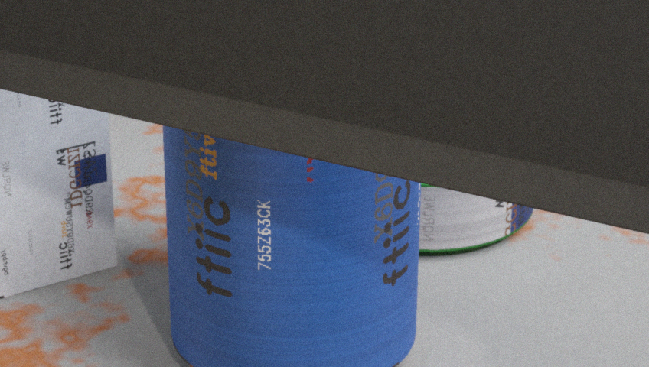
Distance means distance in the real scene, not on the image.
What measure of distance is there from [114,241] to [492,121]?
0.846 ft

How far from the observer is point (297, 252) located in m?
0.498

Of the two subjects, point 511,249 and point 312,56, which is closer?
point 312,56

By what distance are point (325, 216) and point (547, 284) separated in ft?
0.431

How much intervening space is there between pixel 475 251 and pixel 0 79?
0.236m

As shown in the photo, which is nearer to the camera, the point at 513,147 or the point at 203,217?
the point at 513,147

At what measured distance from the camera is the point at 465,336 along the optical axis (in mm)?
564

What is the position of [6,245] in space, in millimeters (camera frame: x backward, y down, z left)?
(-577, 21, 109)

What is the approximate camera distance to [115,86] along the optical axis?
0.417 metres

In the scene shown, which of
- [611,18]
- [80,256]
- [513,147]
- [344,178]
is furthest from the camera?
[80,256]

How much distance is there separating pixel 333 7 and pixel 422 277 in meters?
0.236

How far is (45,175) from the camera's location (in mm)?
574

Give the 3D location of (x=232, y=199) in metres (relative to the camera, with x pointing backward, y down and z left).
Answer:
(-0.495, 0.005, 0.027)

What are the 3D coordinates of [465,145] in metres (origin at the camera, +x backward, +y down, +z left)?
(-0.376, -0.008, -0.032)

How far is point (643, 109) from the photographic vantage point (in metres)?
0.353

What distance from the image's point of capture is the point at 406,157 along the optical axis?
38.6 cm

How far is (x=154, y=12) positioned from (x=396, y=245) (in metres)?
0.142

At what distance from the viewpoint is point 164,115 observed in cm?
41.4

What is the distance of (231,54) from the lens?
39.6 cm

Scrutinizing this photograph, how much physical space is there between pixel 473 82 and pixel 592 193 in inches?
1.40

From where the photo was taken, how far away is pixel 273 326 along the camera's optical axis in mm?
510

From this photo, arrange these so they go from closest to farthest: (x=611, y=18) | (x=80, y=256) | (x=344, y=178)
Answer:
(x=611, y=18) → (x=344, y=178) → (x=80, y=256)

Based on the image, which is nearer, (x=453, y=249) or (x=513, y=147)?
(x=513, y=147)
